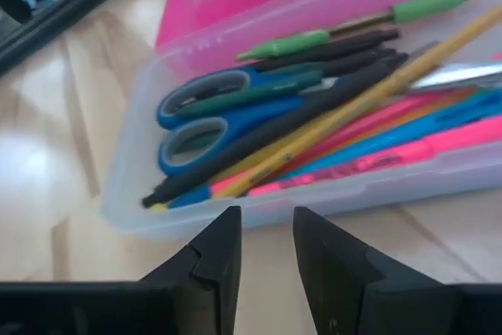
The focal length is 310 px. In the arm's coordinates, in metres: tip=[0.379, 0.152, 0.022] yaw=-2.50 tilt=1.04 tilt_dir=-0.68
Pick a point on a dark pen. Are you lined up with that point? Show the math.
Dark pen: at (296, 115)
Going straight down, the gripper lands at: (295, 254)
Error right in the picture ≈ 0.013 m
Error up in the picture ≈ 0.060 m
Picture right, in the arm's axes = (cos(yaw), sin(yaw)) = (cos(-2.50), sin(-2.50)) = (-0.801, -0.598)
Picture up, in the arm's axes = (-sin(yaw), cos(yaw)) = (0.598, -0.801)
Move = error right × picture right + error up × picture up = 0.013 × (-0.801, -0.598) + 0.060 × (0.598, -0.801) = (0.025, -0.056) m
Goal = tip + move = (0.379, 0.152) + (0.025, -0.056) = (0.404, 0.096) m
Distance to move = √(0.025² + (-0.056)²) = 0.061 m
Lined up (within 0.02 m)? 0.061 ≥ 0.02, so no
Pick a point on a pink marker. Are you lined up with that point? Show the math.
Pink marker: at (428, 143)
Going straight down, the gripper lands at: (295, 254)
Error right in the picture ≈ 0.063 m
Error up in the picture ≈ 0.033 m
Picture right, in the arm's axes = (cos(yaw), sin(yaw)) = (cos(-2.50), sin(-2.50)) = (-0.801, -0.598)
Picture up, in the arm's axes = (-sin(yaw), cos(yaw)) = (0.598, -0.801)
Move = error right × picture right + error up × picture up = 0.063 × (-0.801, -0.598) + 0.033 × (0.598, -0.801) = (-0.031, -0.064) m
Goal = tip + move = (0.379, 0.152) + (-0.031, -0.064) = (0.348, 0.088) m
Distance to move = √((-0.031)² + (-0.064)²) = 0.071 m
Lined up (within 0.02 m)? 0.071 ≥ 0.02, so no
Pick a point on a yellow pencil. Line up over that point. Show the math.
Yellow pencil: at (381, 87)
Going straight down, the gripper lands at: (295, 254)
Error right in the picture ≈ 0.053 m
Error up in the picture ≈ 0.065 m
Picture right, in the arm's axes = (cos(yaw), sin(yaw)) = (cos(-2.50), sin(-2.50)) = (-0.801, -0.598)
Picture up, in the arm's axes = (-sin(yaw), cos(yaw)) = (0.598, -0.801)
Move = error right × picture right + error up × picture up = 0.053 × (-0.801, -0.598) + 0.065 × (0.598, -0.801) = (-0.004, -0.084) m
Goal = tip + move = (0.379, 0.152) + (-0.004, -0.084) = (0.375, 0.068) m
Distance to move = √((-0.004)² + (-0.084)²) = 0.084 m
Lined up already (within 0.02 m)? 0.084 ≥ 0.02, so no
